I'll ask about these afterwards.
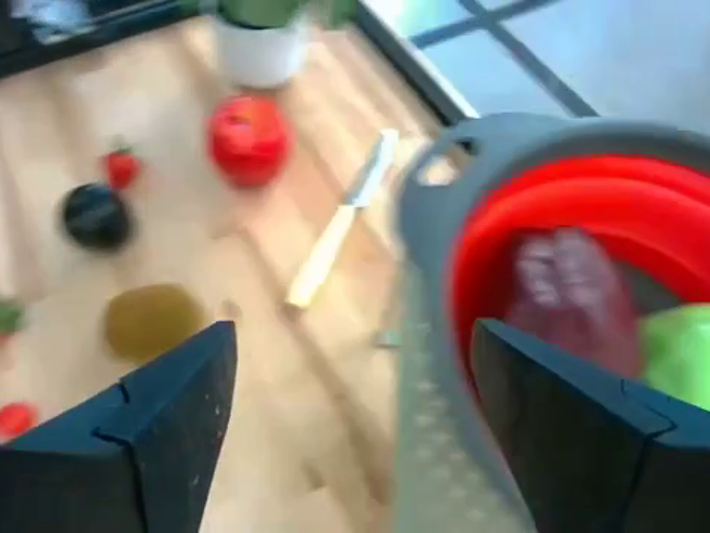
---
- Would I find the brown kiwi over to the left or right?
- left
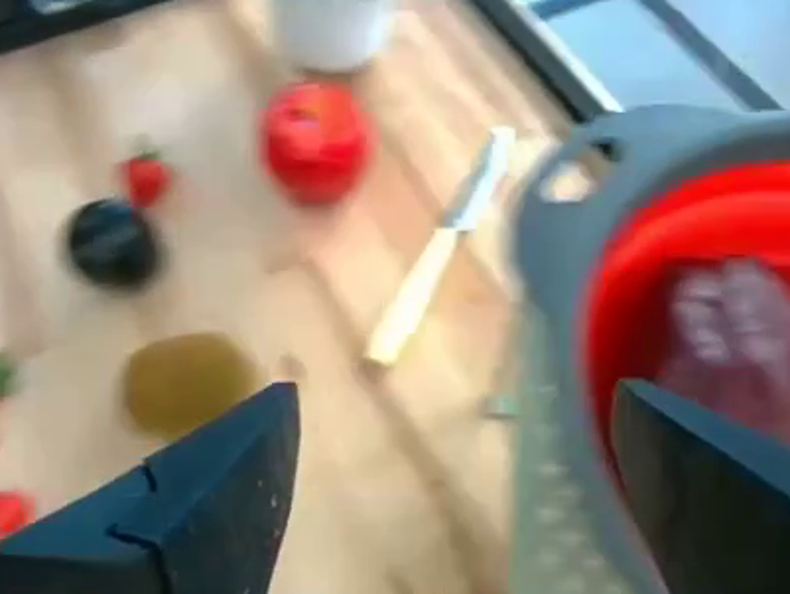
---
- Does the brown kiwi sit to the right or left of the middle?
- left
